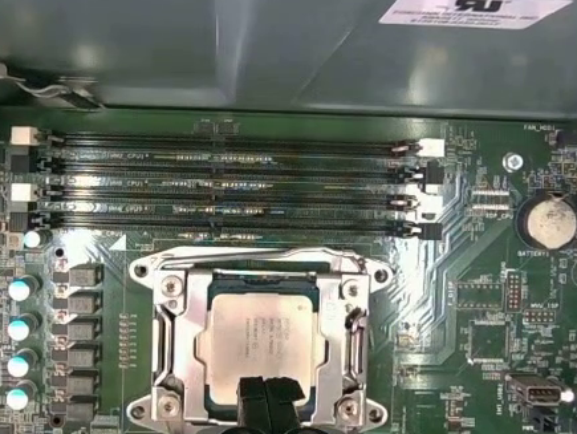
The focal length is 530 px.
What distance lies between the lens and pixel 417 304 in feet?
0.71

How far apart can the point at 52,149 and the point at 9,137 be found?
2.1 cm

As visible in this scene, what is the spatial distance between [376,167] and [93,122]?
0.11 meters

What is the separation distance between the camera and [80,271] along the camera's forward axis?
0.629ft

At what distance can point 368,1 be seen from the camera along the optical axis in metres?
0.09

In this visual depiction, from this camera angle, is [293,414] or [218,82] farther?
[218,82]

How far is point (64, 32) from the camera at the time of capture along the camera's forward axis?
11.9 cm

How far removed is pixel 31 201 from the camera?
0.583 feet

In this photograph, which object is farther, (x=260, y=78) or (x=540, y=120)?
(x=540, y=120)

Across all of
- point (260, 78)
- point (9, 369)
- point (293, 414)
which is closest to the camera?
point (293, 414)

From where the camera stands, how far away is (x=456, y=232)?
218 millimetres

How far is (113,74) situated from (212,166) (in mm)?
55

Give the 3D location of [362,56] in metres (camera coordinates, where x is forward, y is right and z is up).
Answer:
(0.133, 0.018, 0.040)

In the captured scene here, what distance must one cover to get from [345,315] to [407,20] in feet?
0.42

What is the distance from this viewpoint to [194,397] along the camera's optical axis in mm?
200

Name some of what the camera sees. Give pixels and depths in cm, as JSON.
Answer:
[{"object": "case wall", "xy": [208, 35], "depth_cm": 11.7}, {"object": "cpu cover", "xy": [183, 332], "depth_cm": 19.9}, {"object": "coin battery", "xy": [545, 224], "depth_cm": 21.6}]

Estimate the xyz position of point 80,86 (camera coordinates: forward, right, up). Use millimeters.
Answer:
(177, -73, 46)

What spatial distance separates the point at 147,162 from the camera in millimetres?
198
